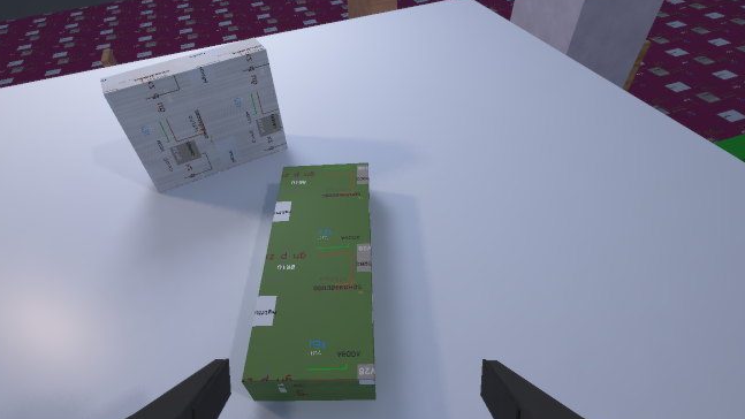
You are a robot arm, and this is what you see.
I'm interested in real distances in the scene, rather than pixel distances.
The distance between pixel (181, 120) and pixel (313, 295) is 27.3 centimeters.
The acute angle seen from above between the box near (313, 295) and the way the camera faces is 0°.
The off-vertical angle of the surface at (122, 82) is 89°.
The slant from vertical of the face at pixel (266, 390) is 0°.
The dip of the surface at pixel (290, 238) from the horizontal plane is 0°.
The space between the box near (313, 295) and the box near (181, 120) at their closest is 8.8 centimeters.
